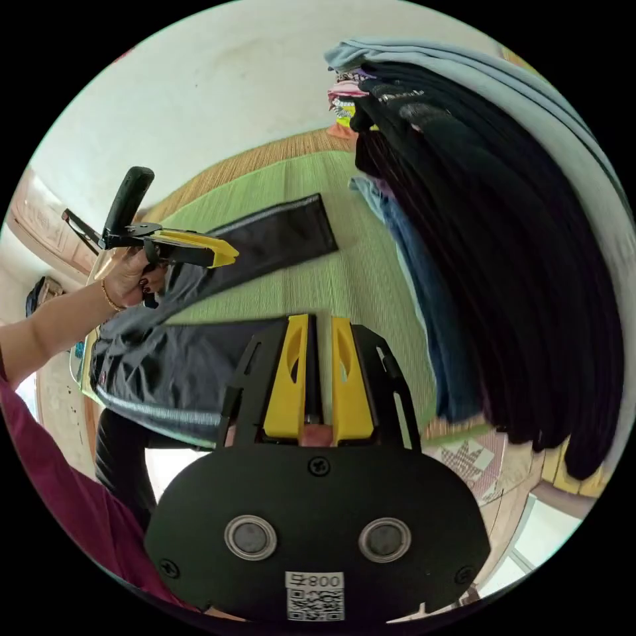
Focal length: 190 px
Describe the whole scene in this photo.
A pair of dark pants is laid out on a green woven mat, with a stack of dark and blue clothes to the right. A person's arm holds a black and yellow gripper on the left, and another black and yellow gripper is at the bottom of the view. A pale wall is in the background.
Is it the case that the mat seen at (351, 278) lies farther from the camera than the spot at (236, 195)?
No.
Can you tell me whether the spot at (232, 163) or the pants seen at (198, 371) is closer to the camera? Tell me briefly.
The nearer one is the pants seen at (198, 371).
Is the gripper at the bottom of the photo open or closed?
Slightly open
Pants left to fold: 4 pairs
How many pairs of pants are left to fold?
4 pairs
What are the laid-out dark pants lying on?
A green woven mat
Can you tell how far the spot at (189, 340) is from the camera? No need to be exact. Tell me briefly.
The camera is 0.31 m from the spot at (189, 340).
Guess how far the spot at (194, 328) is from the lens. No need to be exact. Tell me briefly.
Approximately 0.31 m.
